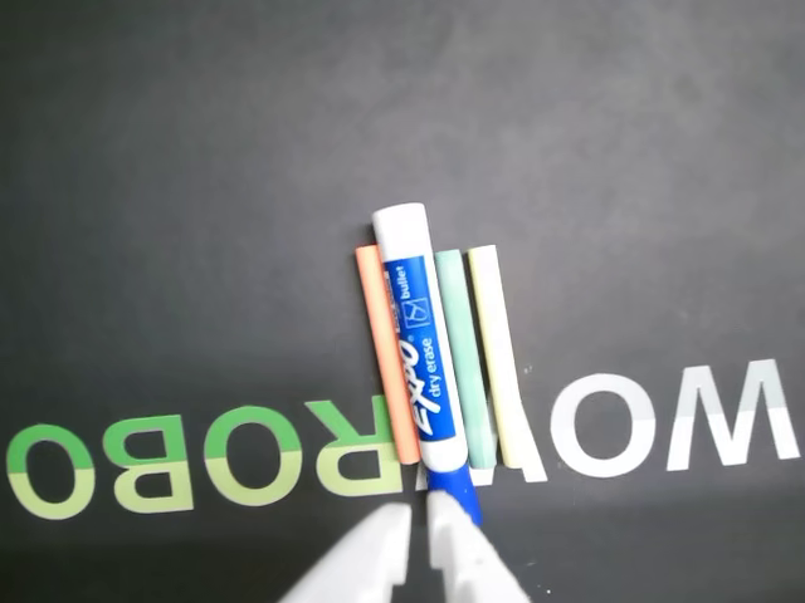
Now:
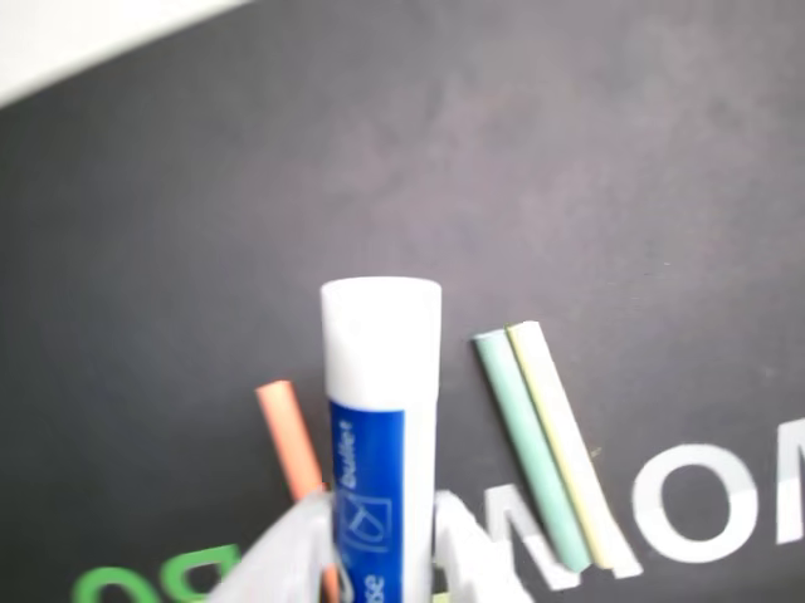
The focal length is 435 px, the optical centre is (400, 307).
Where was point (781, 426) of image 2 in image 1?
[686, 369]
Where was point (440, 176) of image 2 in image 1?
[435, 97]
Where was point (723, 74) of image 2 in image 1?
[689, 55]
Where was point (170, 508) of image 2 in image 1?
[126, 372]
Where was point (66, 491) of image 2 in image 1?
[21, 344]
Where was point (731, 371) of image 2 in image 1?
[650, 314]
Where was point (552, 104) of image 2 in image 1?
[544, 52]
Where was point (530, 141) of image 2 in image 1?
[519, 80]
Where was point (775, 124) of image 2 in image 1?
[724, 108]
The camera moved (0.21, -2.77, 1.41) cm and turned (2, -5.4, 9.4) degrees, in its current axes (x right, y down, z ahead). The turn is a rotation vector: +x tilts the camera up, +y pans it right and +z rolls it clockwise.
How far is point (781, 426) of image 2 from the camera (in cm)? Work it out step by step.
Same point in image 1: (686, 369)
Lens distortion: small
With the camera's turn undone = (686, 369) rotated by (-2, 5.4, -9.4) degrees = (758, 335)
Disparity in y = 335 - 426 = -91 px
Pixels from centre = 335 - 307 = 28 px
Depth = (focal length × move down - pixels from centre × move ahead) / disparity = (435 × (-2.77) - 28 × 1.41) / (-91) = (-1204.95 - 39.48) / (-91) = -1244.43 / (-91) = 13.7 cm
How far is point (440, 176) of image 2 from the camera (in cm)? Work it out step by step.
Same point in image 1: (435, 97)
Lens distortion: small
With the camera's turn undone = (435, 97) rotated by (-2, 5.4, -9.4) degrees = (442, 108)
Disparity in y = 108 - 176 = -68 px
Pixels from centre = 108 - 307 = -199 px
Depth = (focal length × move down - pixels from centre × move ahead) / disparity = (435 × (-2.77) - (-199) × 1.41) / (-68) = (-1204.95 - (-280.59)) / (-68) = -924.36 / (-68) = 13.6 cm
